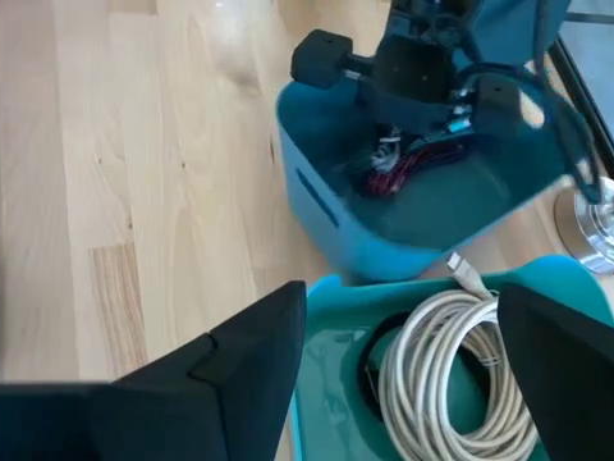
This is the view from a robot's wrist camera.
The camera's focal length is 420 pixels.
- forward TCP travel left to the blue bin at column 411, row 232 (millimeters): 321
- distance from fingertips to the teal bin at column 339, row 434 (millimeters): 284
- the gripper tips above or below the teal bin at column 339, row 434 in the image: above
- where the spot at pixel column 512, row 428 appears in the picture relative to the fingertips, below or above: below
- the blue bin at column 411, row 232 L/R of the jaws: right
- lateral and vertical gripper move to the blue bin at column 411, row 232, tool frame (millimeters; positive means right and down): 35, 105
